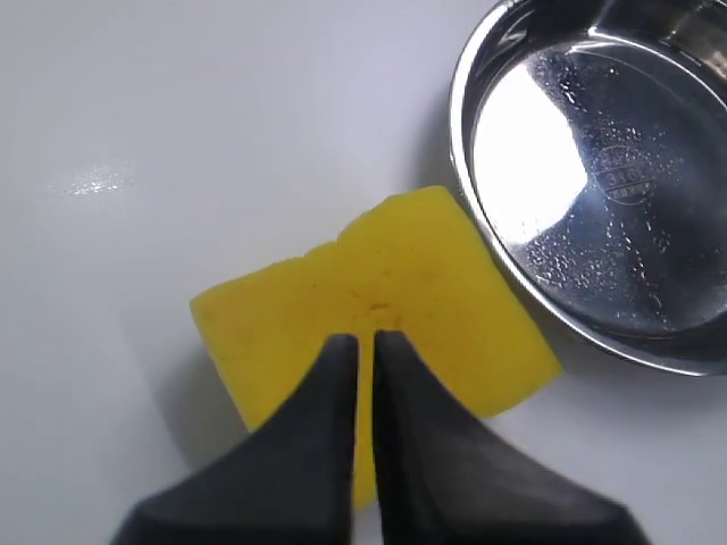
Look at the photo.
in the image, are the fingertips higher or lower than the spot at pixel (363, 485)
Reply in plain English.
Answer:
The fingertips are higher in the image.
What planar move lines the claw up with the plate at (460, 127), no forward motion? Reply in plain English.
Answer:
Move the gripper 4.9 cm right and 2.8 cm up.
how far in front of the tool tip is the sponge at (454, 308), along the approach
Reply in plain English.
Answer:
11.1 cm.
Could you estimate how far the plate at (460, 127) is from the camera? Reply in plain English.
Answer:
Depth: 28.8 cm.
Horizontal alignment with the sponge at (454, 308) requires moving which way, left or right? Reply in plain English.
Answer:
Right, no doubt.
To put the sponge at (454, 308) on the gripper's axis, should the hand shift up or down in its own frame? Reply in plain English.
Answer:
In the gripper's own frame, pointing straight at the sponge at (454, 308) requires the gripper to move down.
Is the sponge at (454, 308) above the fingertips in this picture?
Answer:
Yes.
